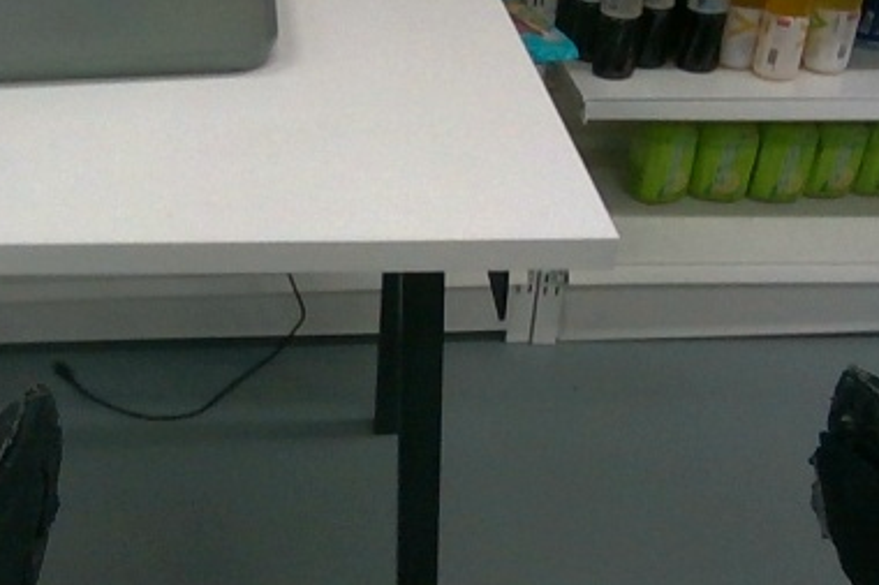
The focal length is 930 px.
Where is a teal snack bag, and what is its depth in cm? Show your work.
Position in the image: (727, 144)
Edge pixels: (694, 155), (753, 166)
Size in pixels = √((753 - 694)² + (166 - 155)²) = 60 px
Physical size ≈ 10.4 cm
Depth = focal length × physical size / size in pixels = 930 × 10.4 / 60 = 161.2 cm
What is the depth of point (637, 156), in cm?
158.9
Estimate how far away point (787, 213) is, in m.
1.573
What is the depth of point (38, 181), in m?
0.526
